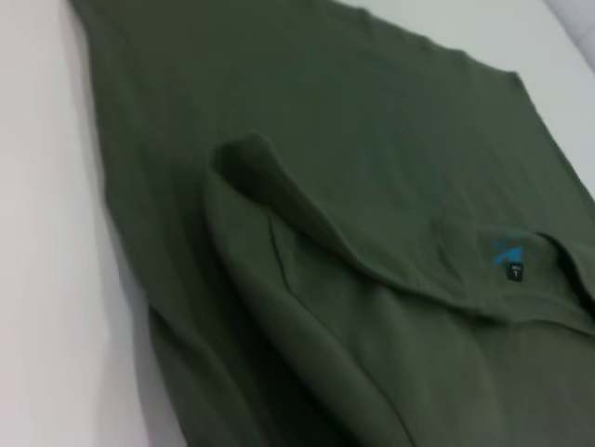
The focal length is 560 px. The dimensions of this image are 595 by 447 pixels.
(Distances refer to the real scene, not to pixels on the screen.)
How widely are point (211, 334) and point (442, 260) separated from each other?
0.592 feet

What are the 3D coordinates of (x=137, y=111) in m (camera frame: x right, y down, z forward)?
(-0.075, -0.056, 0.278)

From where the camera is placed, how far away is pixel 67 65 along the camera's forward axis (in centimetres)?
26.7

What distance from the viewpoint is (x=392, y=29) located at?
0.511m

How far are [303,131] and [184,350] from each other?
0.579 ft

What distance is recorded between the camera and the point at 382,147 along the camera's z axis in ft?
1.293

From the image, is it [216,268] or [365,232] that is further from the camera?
[365,232]

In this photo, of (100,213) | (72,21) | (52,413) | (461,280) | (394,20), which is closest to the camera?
(52,413)

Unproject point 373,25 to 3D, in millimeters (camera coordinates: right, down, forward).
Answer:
(71, -173, 492)

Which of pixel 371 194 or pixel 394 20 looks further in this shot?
pixel 394 20

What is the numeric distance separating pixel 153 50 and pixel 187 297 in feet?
0.481

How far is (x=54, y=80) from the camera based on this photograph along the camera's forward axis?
0.258 metres

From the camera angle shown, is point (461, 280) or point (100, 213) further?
point (461, 280)

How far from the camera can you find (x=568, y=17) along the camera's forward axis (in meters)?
0.921

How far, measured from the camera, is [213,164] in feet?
0.948

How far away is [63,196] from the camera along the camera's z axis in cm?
22.8

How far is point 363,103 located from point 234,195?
0.166 meters

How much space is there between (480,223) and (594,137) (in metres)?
0.388

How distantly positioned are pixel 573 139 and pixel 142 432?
61.0 cm

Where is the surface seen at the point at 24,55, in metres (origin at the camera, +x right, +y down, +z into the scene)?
(-0.119, -0.077, 0.256)

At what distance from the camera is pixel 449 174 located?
1.401 feet

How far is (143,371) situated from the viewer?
0.685 ft

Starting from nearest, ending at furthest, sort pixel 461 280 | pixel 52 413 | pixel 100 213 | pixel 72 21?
1. pixel 52 413
2. pixel 100 213
3. pixel 72 21
4. pixel 461 280
